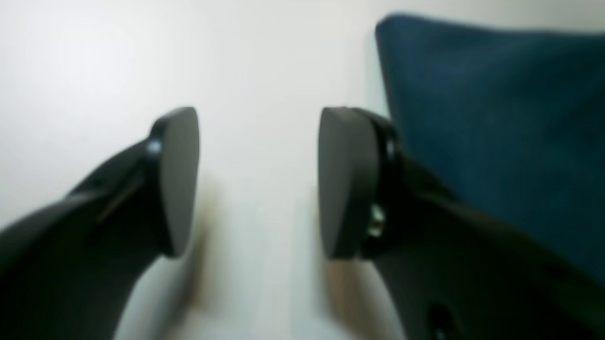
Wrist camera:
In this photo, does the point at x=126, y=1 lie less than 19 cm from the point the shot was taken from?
yes
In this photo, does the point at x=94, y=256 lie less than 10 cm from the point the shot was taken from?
yes
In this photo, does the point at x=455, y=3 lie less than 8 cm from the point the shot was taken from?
no
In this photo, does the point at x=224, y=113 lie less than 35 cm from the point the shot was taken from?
yes
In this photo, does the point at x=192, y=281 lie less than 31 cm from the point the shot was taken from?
yes
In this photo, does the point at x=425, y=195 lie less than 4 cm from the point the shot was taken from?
no
